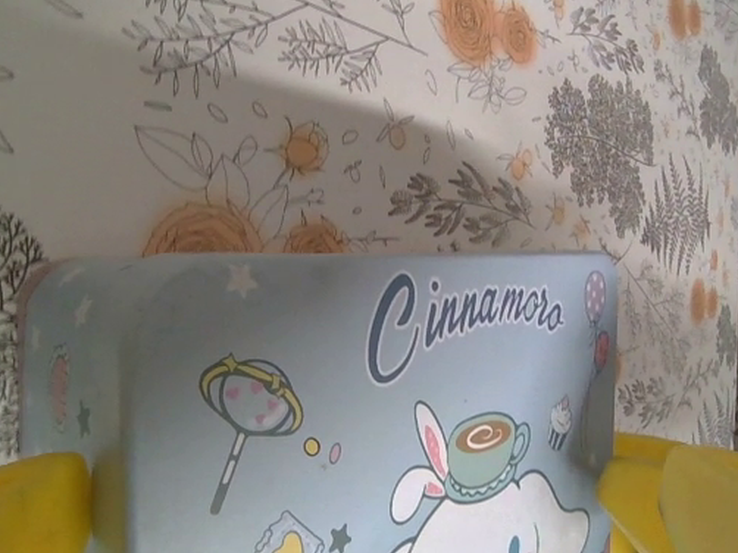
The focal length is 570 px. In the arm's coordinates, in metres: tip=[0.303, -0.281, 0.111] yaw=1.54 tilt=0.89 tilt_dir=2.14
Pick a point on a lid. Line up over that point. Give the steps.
Lid: pixel (332, 355)
Going straight down, the gripper lands at: (305, 450)
Gap right in the picture ≈ 0.006 m
Gap up in the picture ≈ 0.017 m
Picture right, in the arm's axes = (cos(yaw), sin(yaw)) = (cos(1.54), sin(1.54)) = (0.031, 1.000)
Picture up, in the arm's axes = (-sin(yaw), cos(yaw)) = (-1.000, 0.031)
Move = gap right × picture right + gap up × picture up = 0.006 × (0.031, 1.000) + 0.017 × (-1.000, 0.031) = (-0.017, 0.007) m
Target = tip + move = (0.303, -0.281) + (-0.017, 0.007) = (0.286, -0.274) m
Length of the move = √((-0.017)² + 0.007²) = 0.018 m
Lined up to begin with (within 0.02 m)? 0.018 < 0.02, so yes
